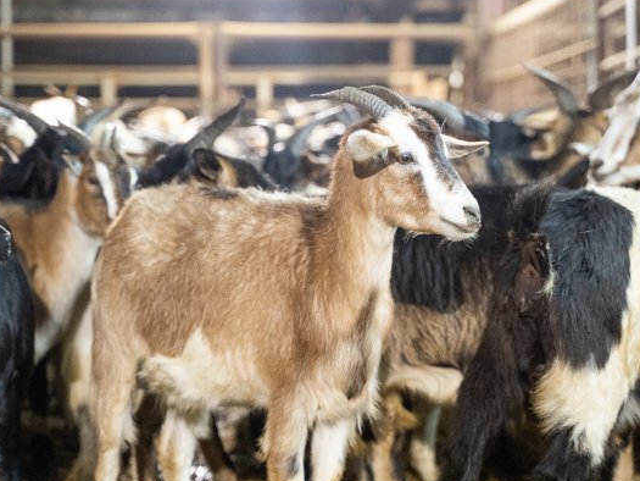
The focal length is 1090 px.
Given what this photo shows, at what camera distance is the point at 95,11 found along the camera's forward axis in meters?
18.5

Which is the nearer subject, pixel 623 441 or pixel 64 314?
pixel 623 441

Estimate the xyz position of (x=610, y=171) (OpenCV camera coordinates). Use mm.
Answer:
(1717, -408, 6511)

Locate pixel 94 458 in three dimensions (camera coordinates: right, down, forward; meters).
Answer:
(-1.19, 1.15, 5.76)

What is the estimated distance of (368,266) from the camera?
4183 mm

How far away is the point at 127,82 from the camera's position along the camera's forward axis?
15.2m

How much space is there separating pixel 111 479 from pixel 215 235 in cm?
118

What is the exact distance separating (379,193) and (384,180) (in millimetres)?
55

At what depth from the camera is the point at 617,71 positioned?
10.4m

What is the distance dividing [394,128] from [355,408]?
1108mm

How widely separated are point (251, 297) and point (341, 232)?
0.47 metres

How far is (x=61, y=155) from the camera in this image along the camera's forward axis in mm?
6344

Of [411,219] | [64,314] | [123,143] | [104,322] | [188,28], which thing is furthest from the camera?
[188,28]

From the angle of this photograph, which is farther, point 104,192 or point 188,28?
point 188,28

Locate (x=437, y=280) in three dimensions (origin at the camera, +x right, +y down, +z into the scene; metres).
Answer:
(0.54, 0.18, 5.05)

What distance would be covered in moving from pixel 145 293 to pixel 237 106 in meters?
1.74

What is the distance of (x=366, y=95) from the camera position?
4.19 m

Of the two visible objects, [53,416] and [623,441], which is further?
[53,416]

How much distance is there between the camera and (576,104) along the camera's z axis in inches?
338

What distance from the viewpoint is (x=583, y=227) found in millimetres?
4264

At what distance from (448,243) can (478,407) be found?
2.94ft

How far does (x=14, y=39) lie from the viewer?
15.4m

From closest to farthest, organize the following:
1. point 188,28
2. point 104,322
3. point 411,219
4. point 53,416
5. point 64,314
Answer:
point 411,219 → point 104,322 → point 64,314 → point 53,416 → point 188,28
